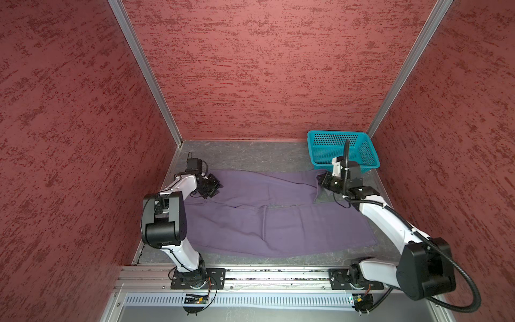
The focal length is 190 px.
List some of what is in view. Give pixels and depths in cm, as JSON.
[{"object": "white slotted cable duct", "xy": [129, 299], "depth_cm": 71.5}, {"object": "aluminium front rail", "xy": [131, 278], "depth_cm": 76.4}, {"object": "right connector board", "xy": [363, 303], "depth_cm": 74.5}]
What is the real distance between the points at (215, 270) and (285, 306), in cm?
29.2
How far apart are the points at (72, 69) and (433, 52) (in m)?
1.272
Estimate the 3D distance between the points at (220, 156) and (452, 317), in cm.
119.9
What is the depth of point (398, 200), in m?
0.972
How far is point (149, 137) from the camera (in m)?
0.959
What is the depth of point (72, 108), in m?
0.570
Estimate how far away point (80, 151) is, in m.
0.596
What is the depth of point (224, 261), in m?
0.799
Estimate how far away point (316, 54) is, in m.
0.858
